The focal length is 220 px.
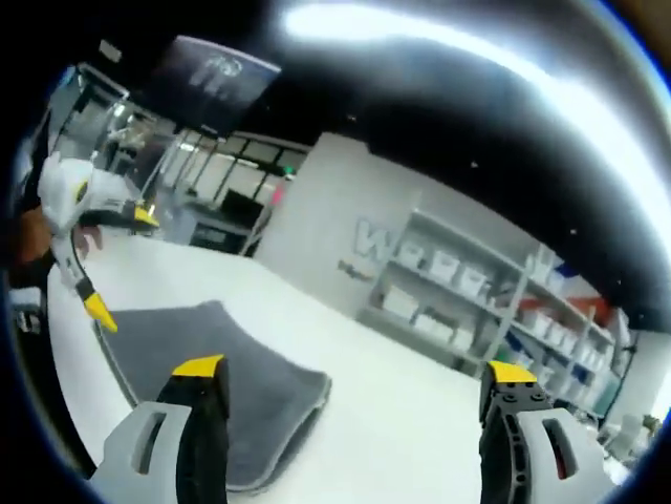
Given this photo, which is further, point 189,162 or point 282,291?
point 189,162

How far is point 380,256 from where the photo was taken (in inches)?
112.21

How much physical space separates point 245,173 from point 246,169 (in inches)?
3.89

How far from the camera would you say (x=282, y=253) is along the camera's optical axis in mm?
2991

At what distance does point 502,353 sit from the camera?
7.466 ft

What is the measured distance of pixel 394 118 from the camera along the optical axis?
223.1cm

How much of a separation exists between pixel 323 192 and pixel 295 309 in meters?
2.430

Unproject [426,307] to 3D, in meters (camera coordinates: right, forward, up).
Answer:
(0.966, 2.674, -0.578)

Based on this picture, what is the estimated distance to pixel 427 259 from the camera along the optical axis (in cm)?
225.3

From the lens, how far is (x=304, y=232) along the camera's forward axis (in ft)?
9.789

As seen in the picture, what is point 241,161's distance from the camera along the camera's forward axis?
155.18 inches

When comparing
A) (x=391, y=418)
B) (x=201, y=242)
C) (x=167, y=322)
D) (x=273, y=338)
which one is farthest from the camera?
(x=201, y=242)

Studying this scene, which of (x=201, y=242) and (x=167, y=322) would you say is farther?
(x=201, y=242)

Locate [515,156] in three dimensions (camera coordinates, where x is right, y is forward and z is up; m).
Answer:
(1.763, 1.692, 1.115)

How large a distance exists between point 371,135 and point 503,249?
2431 mm

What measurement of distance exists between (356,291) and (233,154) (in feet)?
13.064

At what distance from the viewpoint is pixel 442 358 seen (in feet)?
8.179
